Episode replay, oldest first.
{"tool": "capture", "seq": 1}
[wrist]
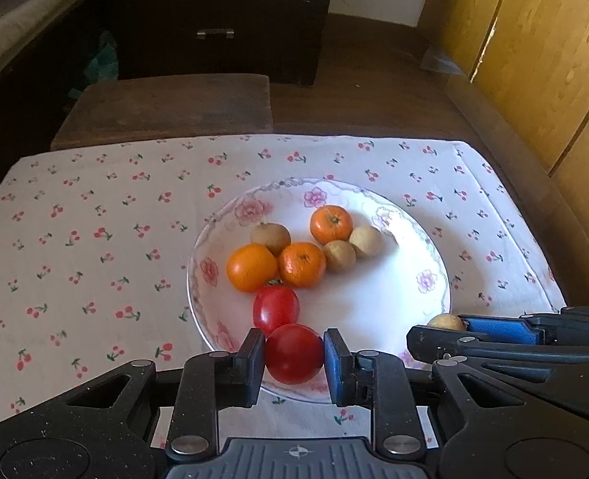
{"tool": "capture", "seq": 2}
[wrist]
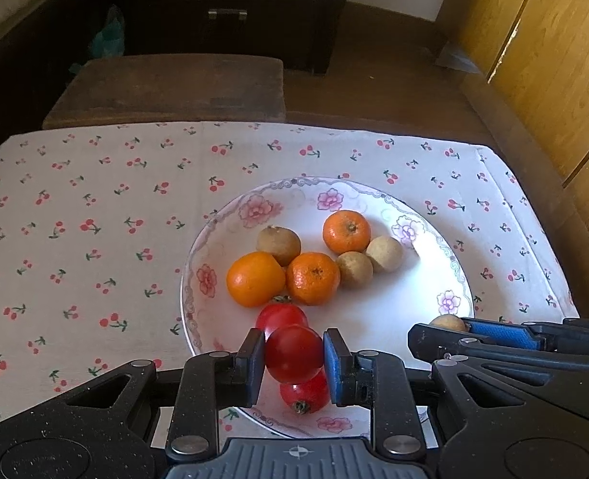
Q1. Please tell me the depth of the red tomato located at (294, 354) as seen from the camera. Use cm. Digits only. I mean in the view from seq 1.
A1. 14.2

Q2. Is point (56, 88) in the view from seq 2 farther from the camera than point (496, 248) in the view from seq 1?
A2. yes

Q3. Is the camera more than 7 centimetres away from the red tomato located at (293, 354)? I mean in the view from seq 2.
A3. yes

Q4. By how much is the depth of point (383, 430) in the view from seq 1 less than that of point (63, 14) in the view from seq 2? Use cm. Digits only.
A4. 38.1

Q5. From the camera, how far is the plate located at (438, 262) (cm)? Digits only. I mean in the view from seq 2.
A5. 24.6

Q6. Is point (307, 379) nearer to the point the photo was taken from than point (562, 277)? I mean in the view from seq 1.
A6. yes

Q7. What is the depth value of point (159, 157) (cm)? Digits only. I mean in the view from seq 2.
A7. 31.2

